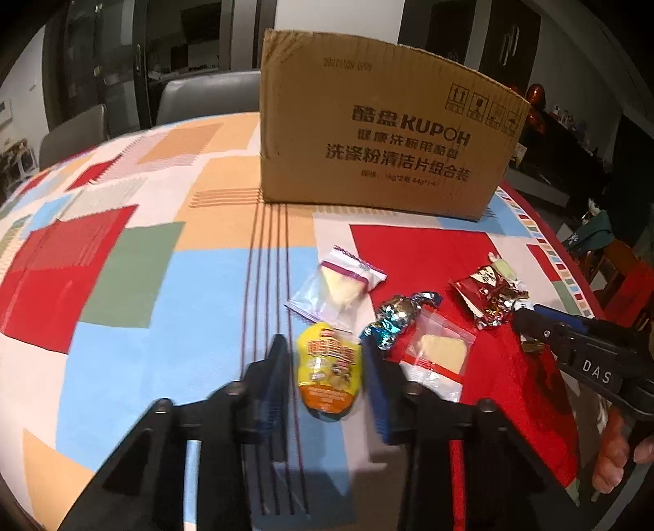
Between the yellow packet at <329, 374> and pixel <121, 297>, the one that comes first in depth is the yellow packet at <329, 374>.
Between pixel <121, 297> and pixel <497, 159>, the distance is 34 centimeters.
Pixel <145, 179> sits 24 centimeters from the camera.
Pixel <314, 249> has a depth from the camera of 18 centimeters.
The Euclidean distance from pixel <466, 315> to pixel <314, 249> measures 12 centimeters.
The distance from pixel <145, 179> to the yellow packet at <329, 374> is 32 centimeters.
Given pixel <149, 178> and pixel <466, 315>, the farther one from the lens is pixel <149, 178>.
